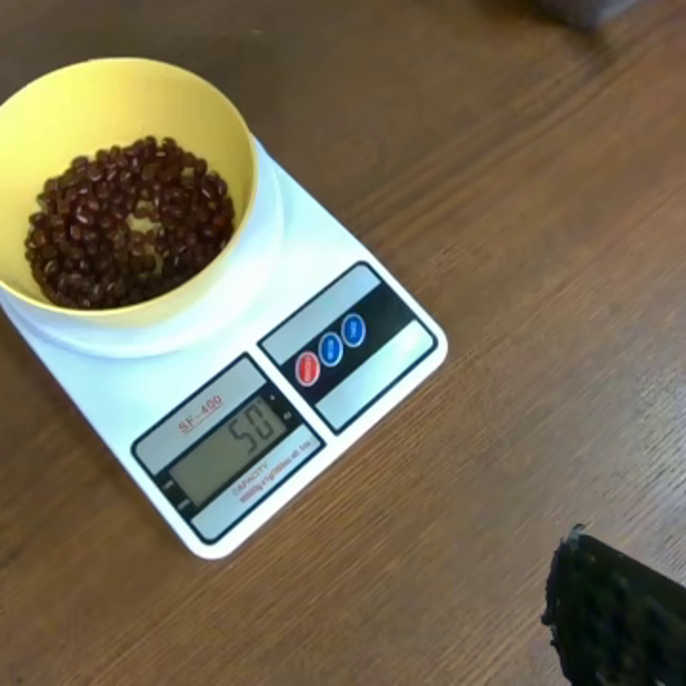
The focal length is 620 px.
<question>How should I move, left or right, to get my gripper in line with the bowl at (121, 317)?</question>
<answer>left</answer>
<question>Tell me the horizontal and vertical moves to align the end effector with the beans.</question>
<answer>2.6 inches to the left and 0.0 inches up</answer>
<question>how far is the scale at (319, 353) off the gripper centerline, left or right?</question>
<answer>0.9 inches to the right</answer>
<question>How far is the bowl beyond where the jaws currently end, along the gripper axis?</question>
<answer>5.7 inches</answer>
<question>Is the gripper going to be short of the beans even after moving 11 inches in the direction it points?</question>
<answer>nope</answer>
